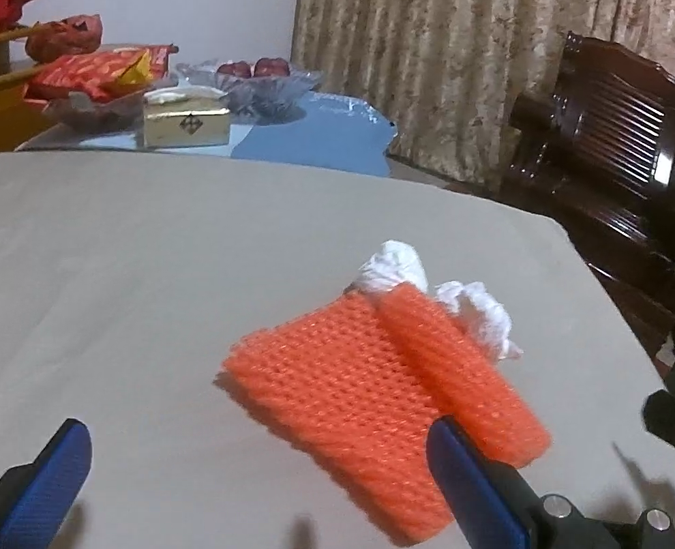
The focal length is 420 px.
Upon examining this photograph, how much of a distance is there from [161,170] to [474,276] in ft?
1.185

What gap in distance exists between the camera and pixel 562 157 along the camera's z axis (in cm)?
157.3

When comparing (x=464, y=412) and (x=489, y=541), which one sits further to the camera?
(x=464, y=412)

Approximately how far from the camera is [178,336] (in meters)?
0.244

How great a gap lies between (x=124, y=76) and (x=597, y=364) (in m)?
0.715

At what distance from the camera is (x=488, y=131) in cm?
200.1

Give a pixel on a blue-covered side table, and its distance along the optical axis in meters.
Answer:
[306, 128], 0.694 meters

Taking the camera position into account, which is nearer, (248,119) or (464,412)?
(464,412)

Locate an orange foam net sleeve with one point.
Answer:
[367,402]

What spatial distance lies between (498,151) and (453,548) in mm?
2156

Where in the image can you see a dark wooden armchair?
[612, 155]

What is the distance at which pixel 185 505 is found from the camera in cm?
15.8

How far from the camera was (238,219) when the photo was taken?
380 mm

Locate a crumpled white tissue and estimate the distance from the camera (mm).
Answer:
(470, 305), 240 mm

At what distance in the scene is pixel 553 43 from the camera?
1.566 metres

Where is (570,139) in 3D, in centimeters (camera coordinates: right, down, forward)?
(102.8, -58.0, 153.9)

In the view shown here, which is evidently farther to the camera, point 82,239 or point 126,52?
point 126,52

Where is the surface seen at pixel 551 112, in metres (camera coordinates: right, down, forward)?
(0.693, -0.505, 1.121)

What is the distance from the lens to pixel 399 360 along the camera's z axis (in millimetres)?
239

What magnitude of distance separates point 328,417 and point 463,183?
215.5 centimetres

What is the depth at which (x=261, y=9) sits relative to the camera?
196.8 centimetres
